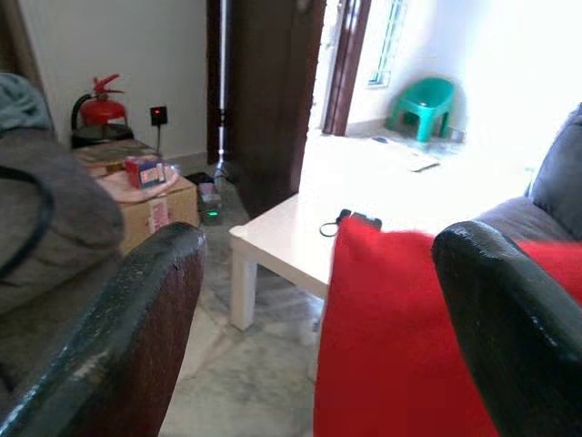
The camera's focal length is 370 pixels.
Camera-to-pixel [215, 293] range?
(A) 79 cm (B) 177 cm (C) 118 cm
(C) 118 cm
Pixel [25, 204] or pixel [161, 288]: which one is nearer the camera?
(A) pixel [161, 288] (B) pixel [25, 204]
(A) pixel [161, 288]
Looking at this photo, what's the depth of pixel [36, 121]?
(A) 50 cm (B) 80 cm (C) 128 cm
(B) 80 cm
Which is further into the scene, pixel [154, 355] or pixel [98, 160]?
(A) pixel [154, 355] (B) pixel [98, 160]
(B) pixel [98, 160]
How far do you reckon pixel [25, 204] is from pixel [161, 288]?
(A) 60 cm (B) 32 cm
(A) 60 cm
